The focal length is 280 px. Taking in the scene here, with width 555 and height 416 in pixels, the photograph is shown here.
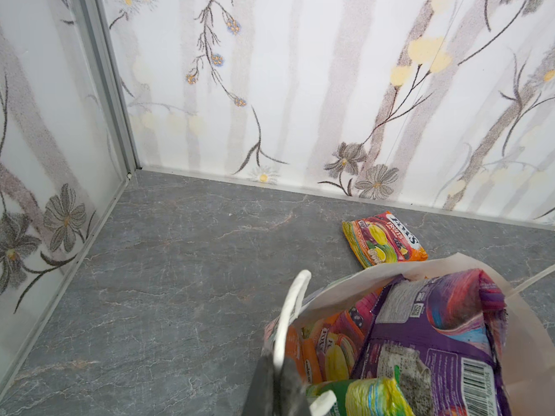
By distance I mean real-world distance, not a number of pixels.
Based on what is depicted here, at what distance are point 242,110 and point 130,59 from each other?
212 millimetres

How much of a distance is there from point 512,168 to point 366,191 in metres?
0.333

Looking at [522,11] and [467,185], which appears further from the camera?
[467,185]

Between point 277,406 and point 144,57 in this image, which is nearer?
point 277,406

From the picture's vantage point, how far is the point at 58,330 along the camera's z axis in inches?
15.30

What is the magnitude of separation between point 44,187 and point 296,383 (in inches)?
18.92

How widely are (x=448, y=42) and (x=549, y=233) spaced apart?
58.7 centimetres

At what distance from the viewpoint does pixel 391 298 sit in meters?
0.284

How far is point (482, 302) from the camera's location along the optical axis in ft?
0.707

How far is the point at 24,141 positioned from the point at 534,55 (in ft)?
2.703

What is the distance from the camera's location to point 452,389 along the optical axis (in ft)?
0.634

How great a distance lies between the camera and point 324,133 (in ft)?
1.968

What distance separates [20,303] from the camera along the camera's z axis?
384 millimetres

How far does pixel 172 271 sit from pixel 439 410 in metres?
0.408

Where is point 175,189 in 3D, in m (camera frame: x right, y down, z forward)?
(-0.221, -0.037, 0.601)

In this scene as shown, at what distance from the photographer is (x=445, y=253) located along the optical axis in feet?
2.063

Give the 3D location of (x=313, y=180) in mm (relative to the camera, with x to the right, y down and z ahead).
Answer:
(88, -62, 675)

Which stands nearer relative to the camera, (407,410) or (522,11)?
(407,410)

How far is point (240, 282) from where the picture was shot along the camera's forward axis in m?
0.485

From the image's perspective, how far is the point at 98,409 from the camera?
341 mm

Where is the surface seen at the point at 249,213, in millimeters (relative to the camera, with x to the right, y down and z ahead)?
(-59, 10, 593)

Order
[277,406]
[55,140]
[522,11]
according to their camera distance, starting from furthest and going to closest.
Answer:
1. [522,11]
2. [55,140]
3. [277,406]

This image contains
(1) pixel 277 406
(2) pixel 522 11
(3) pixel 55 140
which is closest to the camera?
(1) pixel 277 406
